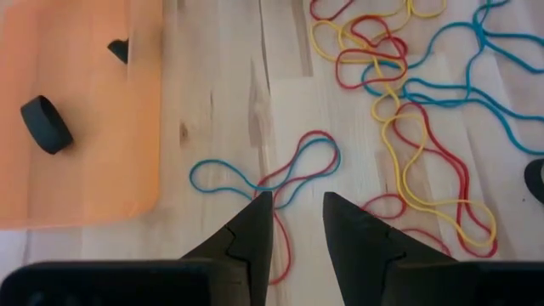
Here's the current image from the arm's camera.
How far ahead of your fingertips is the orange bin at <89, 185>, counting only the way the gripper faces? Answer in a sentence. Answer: The gripper's remaining advance to be level with the orange bin at <89, 185> is 12.3 cm.
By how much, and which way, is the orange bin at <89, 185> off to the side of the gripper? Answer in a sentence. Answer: To line the gripper up with the orange bin at <89, 185>, it needs to move 17.6 cm to the left.
